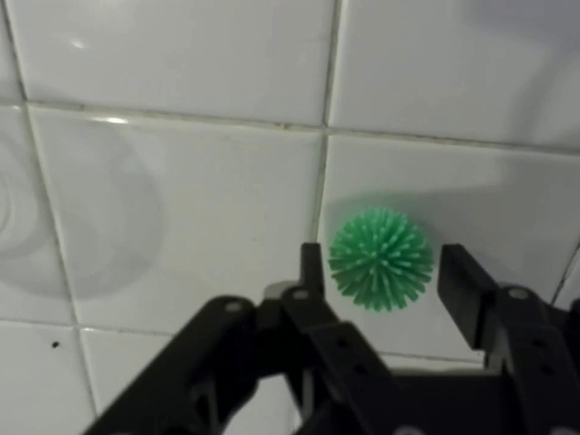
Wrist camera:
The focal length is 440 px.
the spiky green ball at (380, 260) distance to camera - 6 in
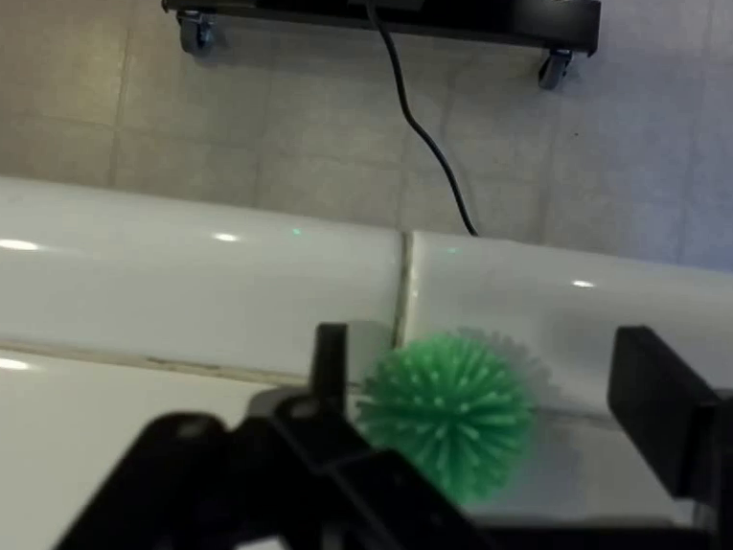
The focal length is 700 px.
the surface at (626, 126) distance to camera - 43 in
